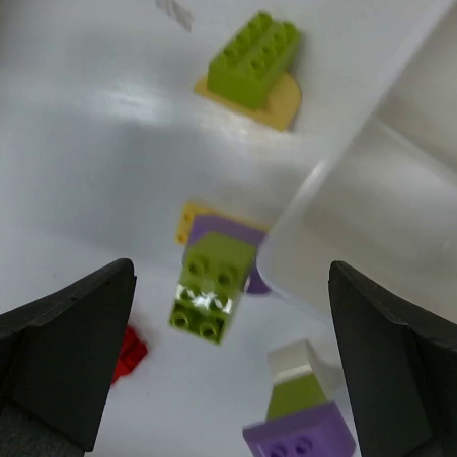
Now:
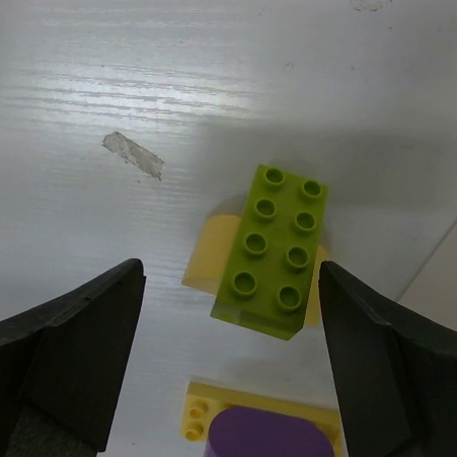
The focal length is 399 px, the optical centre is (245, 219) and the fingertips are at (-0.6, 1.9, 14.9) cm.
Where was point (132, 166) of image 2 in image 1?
[172, 24]
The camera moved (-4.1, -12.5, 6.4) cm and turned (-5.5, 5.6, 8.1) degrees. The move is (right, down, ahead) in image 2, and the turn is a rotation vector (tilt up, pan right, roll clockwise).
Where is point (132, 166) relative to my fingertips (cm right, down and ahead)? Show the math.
In image 1: (172, 24)
Lens distortion: small
Corrected for the turn = (172, 24) rotated by (5.5, -5.6, -8.1) degrees = (94, -16)
Parallax in y = -16 − 166 = -182 px
Pixels from centre = -16 − 219 = -235 px
Depth = (focal length × move down − pixels from centre × move ahead) / parallax = (399 × (-12.5) − (-235) × 6.4) / (-182) = (-4987.5 − (-1504)) / (-182) = -3483.5 / (-182) = 19.1 cm
Right of the camera = (x − centre x) × depth / focal length = (132 − 245) × 19.1 / 399 = -5.4 cm
Down from the camera = (y − centre y) × depth / focal length = (166 − 219) × 19.1 / 399 = -2.5 cm
Offset = (right, down, depth) − fingertips = (-5.4, -2.5, 19.1) − (-0.6, 1.9, 14.9) = (-4.8, -4.4, 4.2) cm
Between the fingers? no
